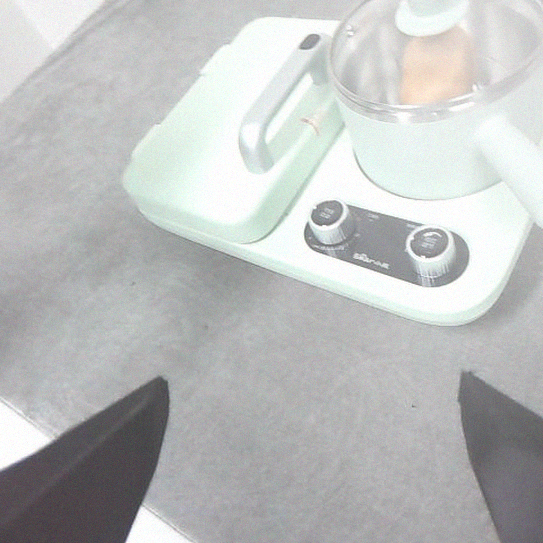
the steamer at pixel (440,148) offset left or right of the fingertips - right 8.7 centimetres
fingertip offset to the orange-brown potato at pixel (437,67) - right 8.6 centimetres, up 7.5 centimetres and forward 28.1 centimetres
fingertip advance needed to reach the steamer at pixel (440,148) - 25.3 centimetres
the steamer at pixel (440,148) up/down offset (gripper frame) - up 2.3 centimetres
